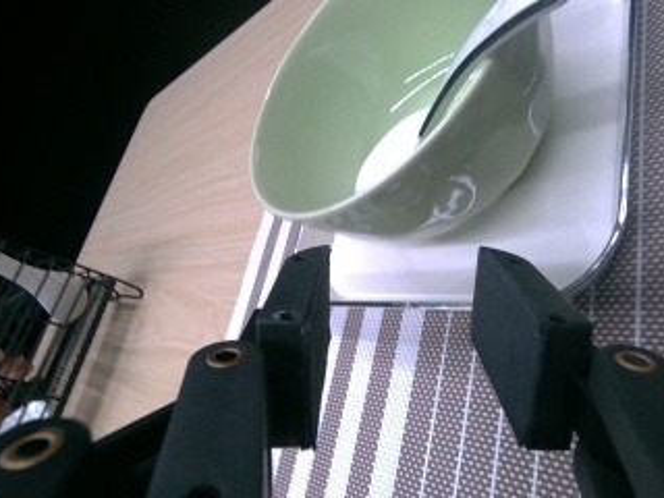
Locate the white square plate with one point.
(561, 208)
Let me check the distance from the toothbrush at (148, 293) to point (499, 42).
not visible
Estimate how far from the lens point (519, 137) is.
5.4 inches
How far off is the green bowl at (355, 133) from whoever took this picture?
8.4 inches
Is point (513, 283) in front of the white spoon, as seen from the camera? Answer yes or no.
yes
